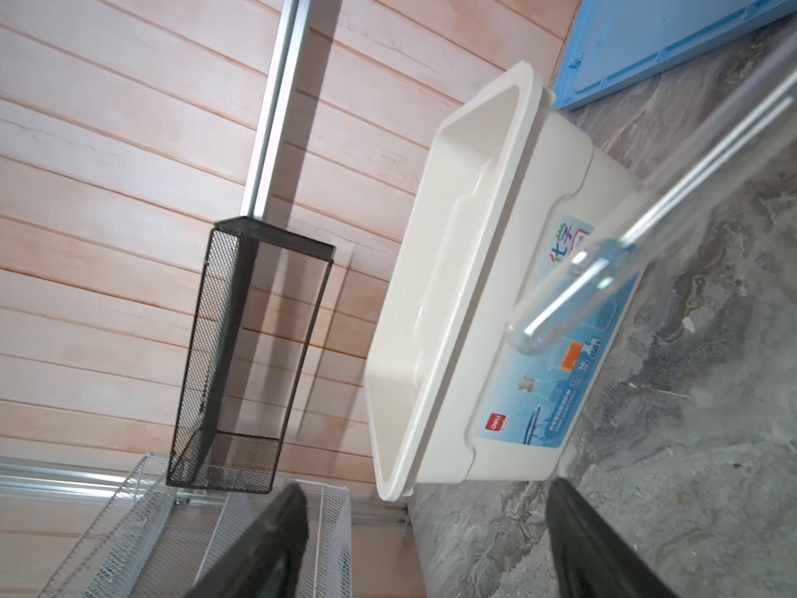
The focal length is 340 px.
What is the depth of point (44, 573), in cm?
44.3
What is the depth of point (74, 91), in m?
0.43
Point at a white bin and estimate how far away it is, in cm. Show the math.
Location: (472, 408)
Endpoints: (452, 482), (562, 117)
Size in the image = sqrt((562 - 452)**2 + (482 - 117)**2) = 381 px
Actual size ~ 27.7 cm
Depth = focal length * actual size / size in the image = 340 * 27.7 / 381 = 24.7 cm
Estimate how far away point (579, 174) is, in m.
0.24
